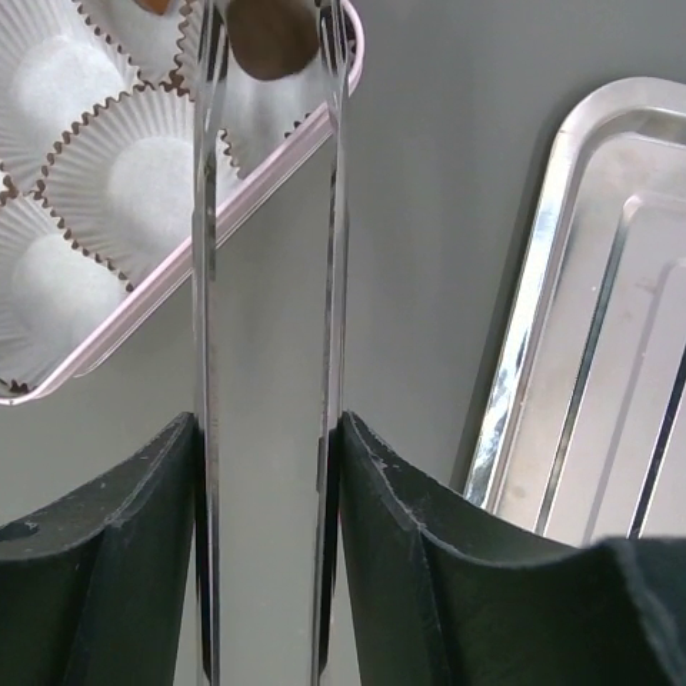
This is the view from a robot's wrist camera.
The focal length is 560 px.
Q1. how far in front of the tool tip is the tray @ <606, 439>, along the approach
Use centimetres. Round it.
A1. 5 cm

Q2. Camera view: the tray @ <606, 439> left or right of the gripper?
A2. right

